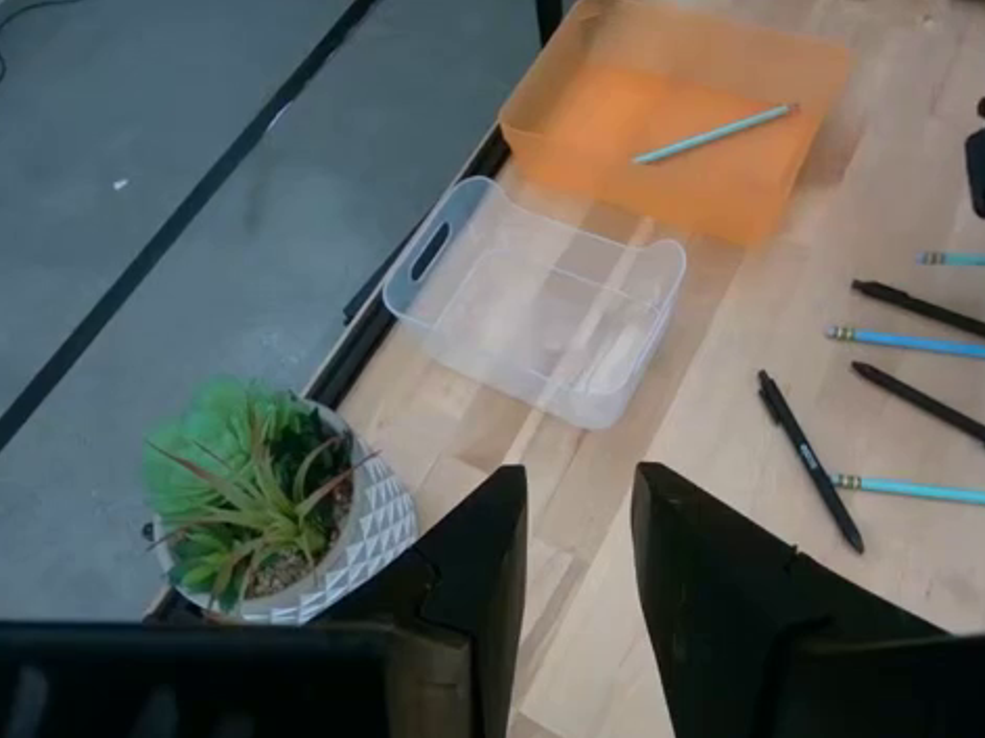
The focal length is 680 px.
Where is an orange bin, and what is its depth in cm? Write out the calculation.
Position in the image: (651, 72)
Endpoints: (531, 67), (805, 150)
Size in pixels = √((805 − 531)² + (150 − 67)²) = 286 px
Actual size ≈ 26.0 cm
Depth = focal length × actual size / size in pixels = 680 × 26.0 / 286 = 61.8 cm
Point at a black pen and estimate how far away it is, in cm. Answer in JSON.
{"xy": [772, 396], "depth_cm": 50.2}
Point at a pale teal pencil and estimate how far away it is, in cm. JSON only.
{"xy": [852, 481], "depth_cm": 47.1}
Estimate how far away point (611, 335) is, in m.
0.55
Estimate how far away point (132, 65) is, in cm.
217.2
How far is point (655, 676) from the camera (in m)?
0.43
